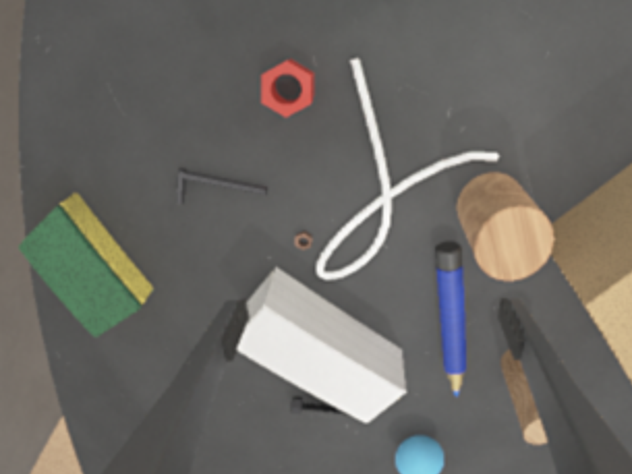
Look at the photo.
Compute the lateral displacement of the block seen at (322,348) from the center of the fingertips. (in m) Just the number. Use signs: + is left.
Answer: 0.031
on the wrist cam picture how far up or down is the marker from where the fingers aim
(in m) Just the number. Use signs: + is down.
Answer: 0.073
Work out how far left or right the spot at (133,19) is from the claw. (in m) Just the number. Count left as positive.
Answer: 0.136
How big is the gap between the gripper tips and the cylinder seen at (504,226)? (in m) Just the number.
Answer: 0.096
Relative to the TCP, is the cylinder seen at (523,400) off to the right? Answer yes or no.
Answer: Yes.
to reach the nut seen at (276,98) the gripper should move how much each direction in its frame
(in m) Just the number. Use signs: + is left and down and forward.
Answer: 0.052, -0.058, 0.111
How should I move, left or right, to get my gripper in line with the marker?
Answer: right
